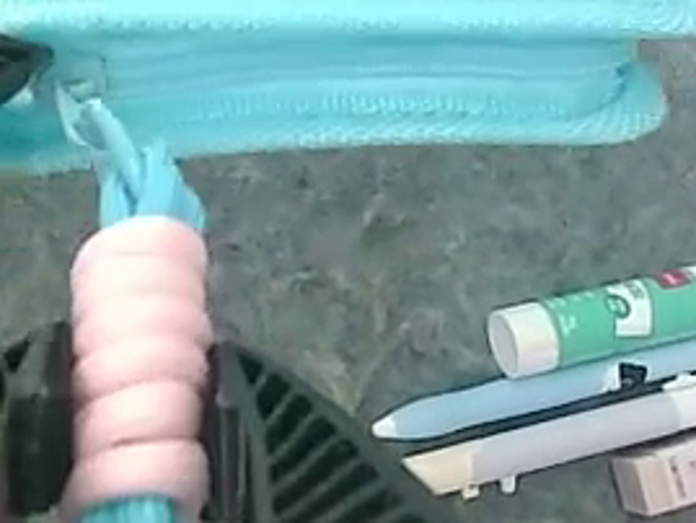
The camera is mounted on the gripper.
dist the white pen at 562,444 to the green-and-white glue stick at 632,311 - 0.04 m
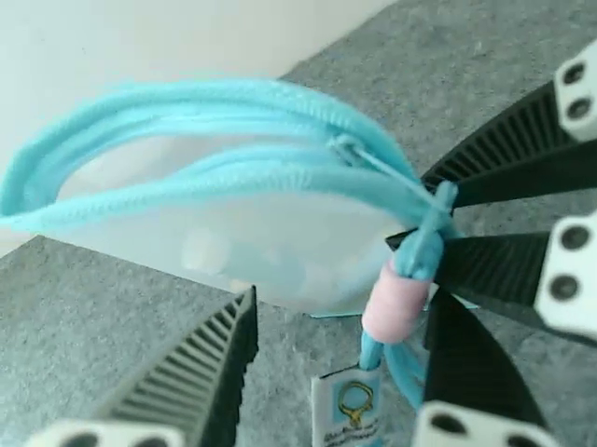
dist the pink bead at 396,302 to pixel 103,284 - 0.32 m
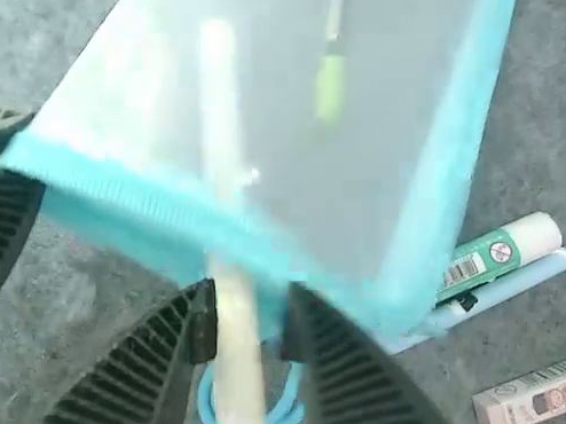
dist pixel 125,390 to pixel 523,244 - 0.21 m
